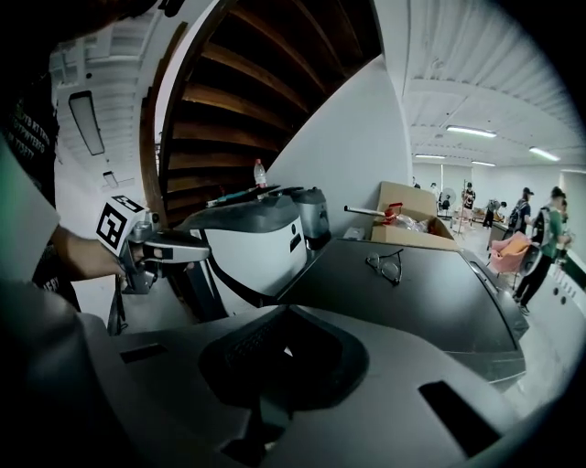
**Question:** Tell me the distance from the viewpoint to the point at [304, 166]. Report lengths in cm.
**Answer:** around 153.1 cm

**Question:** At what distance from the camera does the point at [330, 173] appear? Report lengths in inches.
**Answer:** around 56.5 in

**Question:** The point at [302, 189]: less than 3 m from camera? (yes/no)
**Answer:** yes

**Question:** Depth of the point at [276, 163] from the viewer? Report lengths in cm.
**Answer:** around 165.5 cm

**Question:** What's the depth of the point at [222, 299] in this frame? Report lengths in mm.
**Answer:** around 598 mm

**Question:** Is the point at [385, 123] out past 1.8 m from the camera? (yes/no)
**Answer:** no

